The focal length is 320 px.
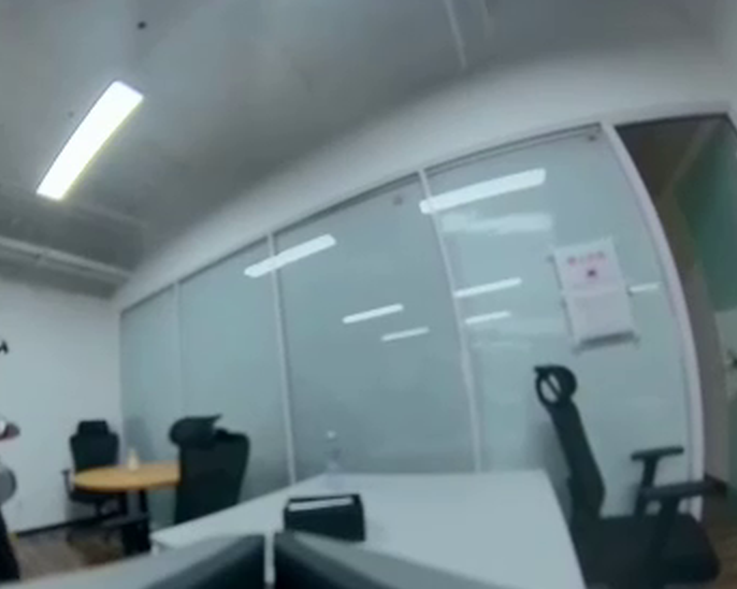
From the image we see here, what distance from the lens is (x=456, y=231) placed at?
6.047ft

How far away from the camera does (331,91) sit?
2.428 m

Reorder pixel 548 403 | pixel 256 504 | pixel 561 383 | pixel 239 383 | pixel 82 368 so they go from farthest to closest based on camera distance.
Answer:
pixel 82 368
pixel 239 383
pixel 548 403
pixel 561 383
pixel 256 504

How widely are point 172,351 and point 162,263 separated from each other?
3.126 ft

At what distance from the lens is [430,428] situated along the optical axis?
1.591 metres

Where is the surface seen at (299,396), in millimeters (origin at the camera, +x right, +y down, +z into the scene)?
(-409, 625, 1893)

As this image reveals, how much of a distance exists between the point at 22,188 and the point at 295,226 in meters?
2.549

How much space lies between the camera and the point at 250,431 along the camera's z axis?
1939mm

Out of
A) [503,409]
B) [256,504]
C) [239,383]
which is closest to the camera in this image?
[256,504]

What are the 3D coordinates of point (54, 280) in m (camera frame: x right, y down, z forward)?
(-3.278, -0.373, 2.470)

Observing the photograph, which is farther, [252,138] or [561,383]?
[252,138]

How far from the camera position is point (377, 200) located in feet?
6.816

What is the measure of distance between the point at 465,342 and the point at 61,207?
3852 millimetres

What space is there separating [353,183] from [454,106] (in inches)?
31.71

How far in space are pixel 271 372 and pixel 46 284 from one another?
2.831m

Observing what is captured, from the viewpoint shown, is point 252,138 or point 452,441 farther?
point 252,138

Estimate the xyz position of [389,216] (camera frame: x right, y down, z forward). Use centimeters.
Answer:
(13.3, -46.5, 201.6)

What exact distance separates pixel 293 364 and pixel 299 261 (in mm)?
693

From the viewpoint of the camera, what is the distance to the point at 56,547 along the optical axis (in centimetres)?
122.5

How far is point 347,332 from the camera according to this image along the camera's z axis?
1903mm

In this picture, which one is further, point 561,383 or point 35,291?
point 35,291

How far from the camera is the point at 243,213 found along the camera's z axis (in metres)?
2.487

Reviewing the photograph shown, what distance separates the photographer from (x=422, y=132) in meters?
2.087
